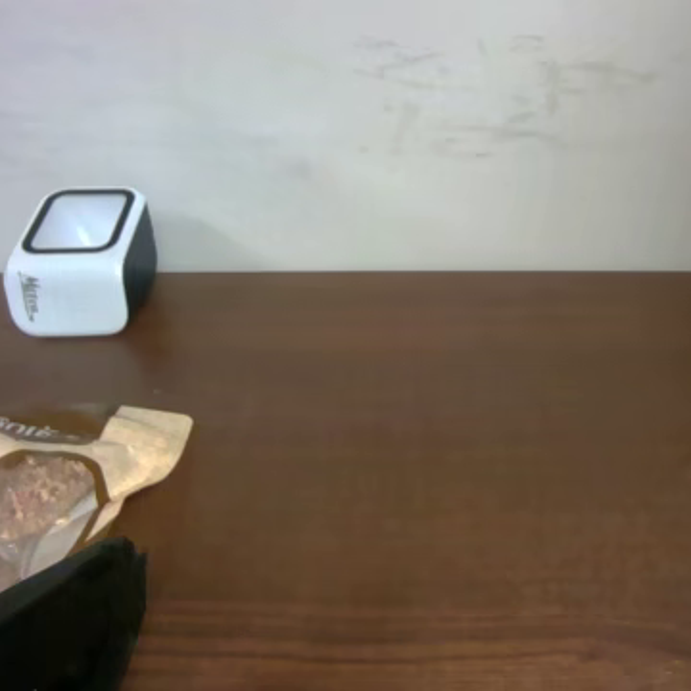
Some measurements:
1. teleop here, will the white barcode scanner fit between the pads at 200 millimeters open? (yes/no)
Yes
